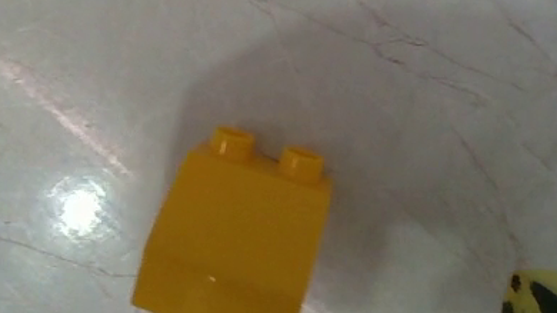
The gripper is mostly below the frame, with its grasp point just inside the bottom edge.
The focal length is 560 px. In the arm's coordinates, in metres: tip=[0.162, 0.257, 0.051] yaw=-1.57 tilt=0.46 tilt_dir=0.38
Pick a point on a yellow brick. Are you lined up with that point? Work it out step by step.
Yellow brick: at (236, 247)
Going straight down, the gripper lands at: (245, 277)
Offset right in the picture: about -0.003 m
Offset up in the picture: about 0.005 m
Picture right, in the arm's axes = (cos(yaw), sin(yaw)) = (cos(-1.57), sin(-1.57)) = (0.001, -1.000)
Picture up, in the arm's axes = (-sin(yaw), cos(yaw)) = (1.000, 0.001)
Move = offset right * picture right + offset up * picture up = -0.003 * (0.001, -1.000) + 0.005 * (1.000, 0.001) = (0.005, 0.003) m
Target = tip + move = (0.162, 0.257) + (0.005, 0.003) = (0.167, 0.260) m
Length of the move = sqrt(0.005^2 + 0.003^2) = 0.006 m
Lined up (within 0.02 m)? 0.006 < 0.02, so yes
